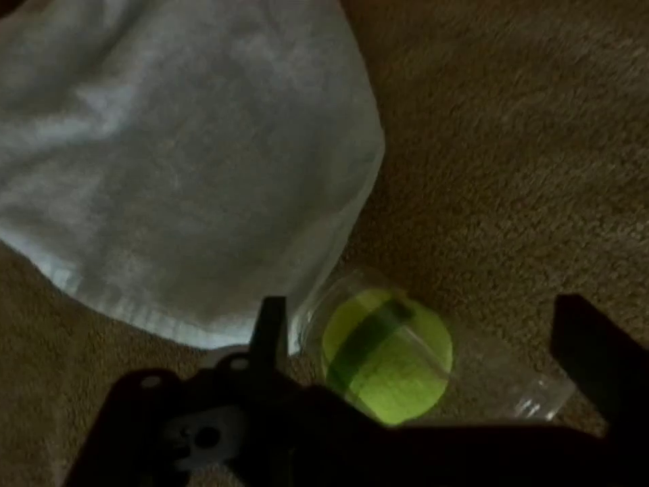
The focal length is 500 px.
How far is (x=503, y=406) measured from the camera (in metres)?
0.254

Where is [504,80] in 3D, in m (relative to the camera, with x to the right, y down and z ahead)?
(0.101, -0.091, 0.276)

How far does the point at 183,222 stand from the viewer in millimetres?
327

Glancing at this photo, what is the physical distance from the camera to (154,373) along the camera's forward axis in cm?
10.7

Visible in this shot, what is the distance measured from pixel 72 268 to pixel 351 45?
235mm

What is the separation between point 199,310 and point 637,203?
0.250 meters

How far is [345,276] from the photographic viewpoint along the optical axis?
27.7 cm

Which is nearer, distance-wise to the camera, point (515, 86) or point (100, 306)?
point (515, 86)

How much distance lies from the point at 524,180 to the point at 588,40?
82mm

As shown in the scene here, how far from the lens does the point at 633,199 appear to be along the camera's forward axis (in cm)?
24.7

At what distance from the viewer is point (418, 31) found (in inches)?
11.75

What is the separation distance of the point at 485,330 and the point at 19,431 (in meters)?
0.328

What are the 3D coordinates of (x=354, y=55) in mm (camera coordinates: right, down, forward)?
(18, -113, 297)

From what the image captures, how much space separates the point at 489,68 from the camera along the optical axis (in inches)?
11.05

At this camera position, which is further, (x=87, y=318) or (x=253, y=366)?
(x=87, y=318)

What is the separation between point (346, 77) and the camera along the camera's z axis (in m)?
0.295

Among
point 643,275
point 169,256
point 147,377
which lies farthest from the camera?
point 169,256

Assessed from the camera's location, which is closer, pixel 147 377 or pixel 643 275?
pixel 147 377

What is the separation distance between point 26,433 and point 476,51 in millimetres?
391

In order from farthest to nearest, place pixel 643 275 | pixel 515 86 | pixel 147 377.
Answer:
pixel 515 86 → pixel 643 275 → pixel 147 377

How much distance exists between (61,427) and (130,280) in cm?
11.6

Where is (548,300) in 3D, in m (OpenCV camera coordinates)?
(0.115, 0.029, 0.254)

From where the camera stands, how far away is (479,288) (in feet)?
0.874
